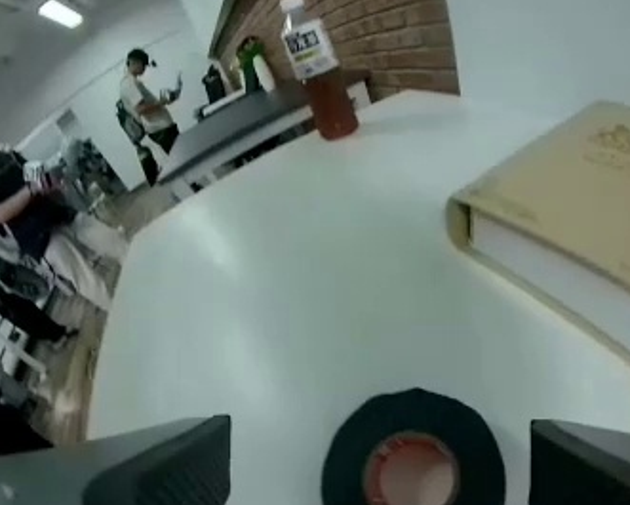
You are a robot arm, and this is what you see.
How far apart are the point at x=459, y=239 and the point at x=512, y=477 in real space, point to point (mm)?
The distance is about 166 millimetres.

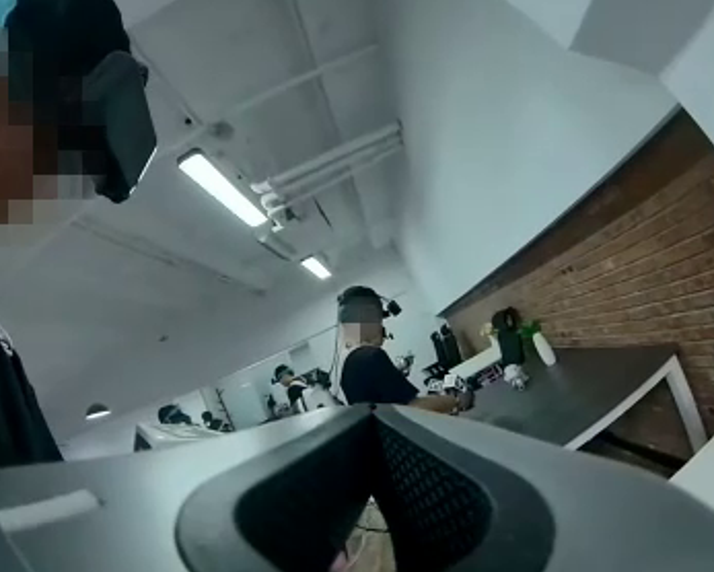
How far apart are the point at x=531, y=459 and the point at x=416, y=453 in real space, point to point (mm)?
The distance is about 31 millimetres.

